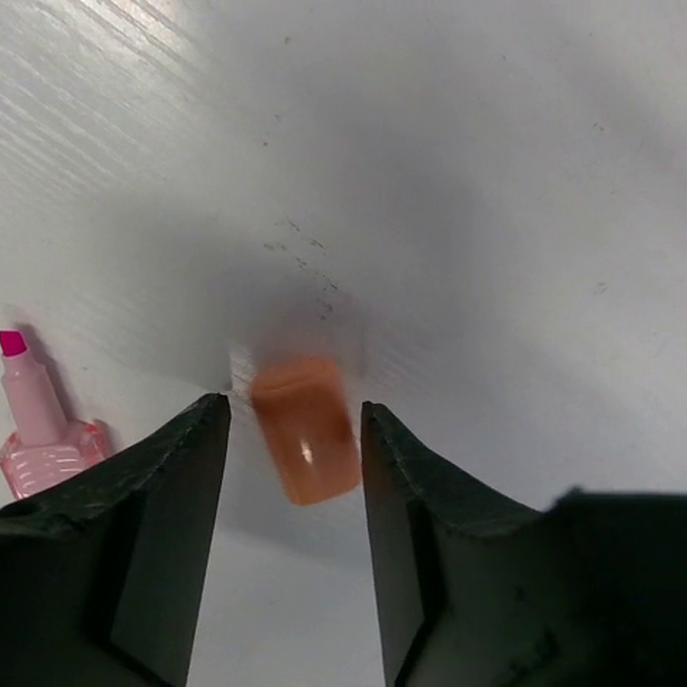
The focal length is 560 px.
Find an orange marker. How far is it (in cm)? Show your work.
Location: (295, 397)
Opposite edges: (288, 364), (327, 498)
Size in the image = √((327 − 288)² + (498 − 364)²) = 140 px
Real size ≈ 3.8 cm
Depth = focal length × real size / size in the image = 560 × 3.8 / 140 = 15.2 cm
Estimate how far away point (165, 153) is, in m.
0.127
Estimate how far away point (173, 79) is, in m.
0.121
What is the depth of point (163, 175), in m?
0.129
